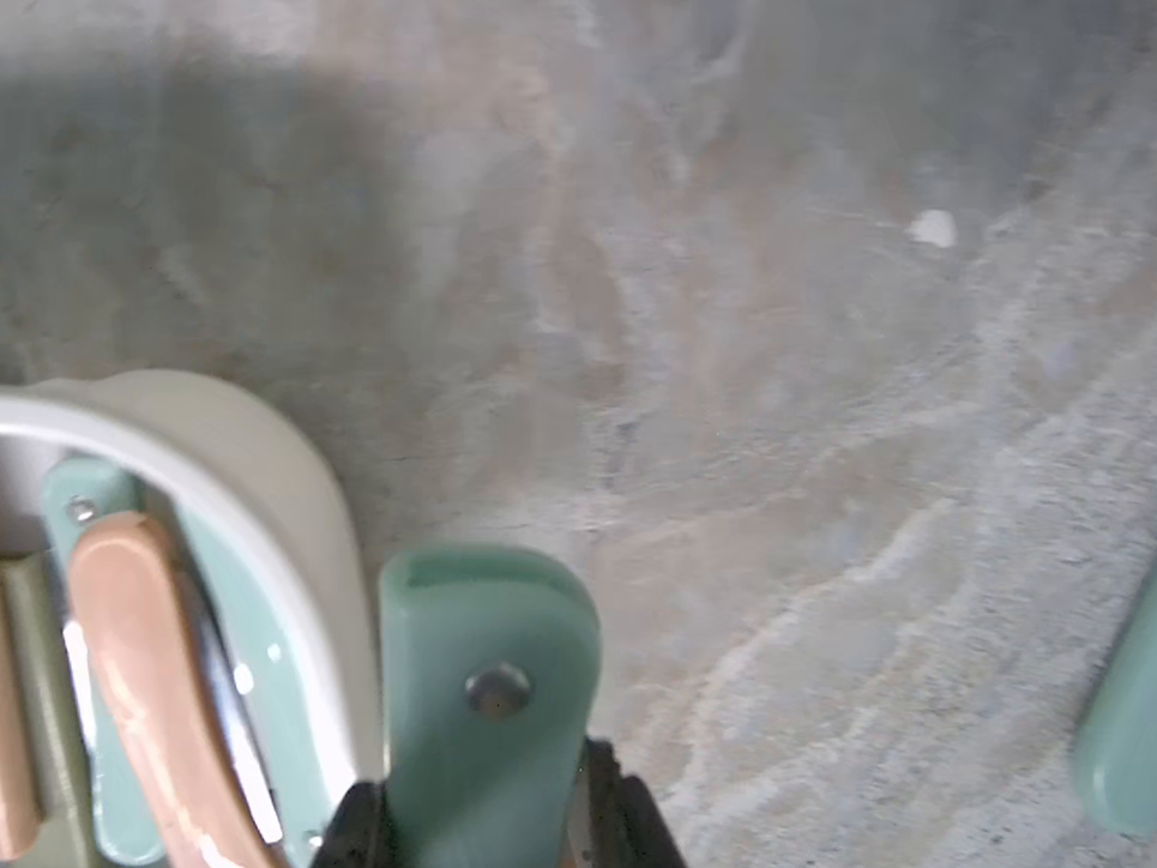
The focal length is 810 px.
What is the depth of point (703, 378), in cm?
17.7
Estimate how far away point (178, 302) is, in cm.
17.7
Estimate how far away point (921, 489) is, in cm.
18.0
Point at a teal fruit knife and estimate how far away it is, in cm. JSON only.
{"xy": [481, 649], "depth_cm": 7.5}
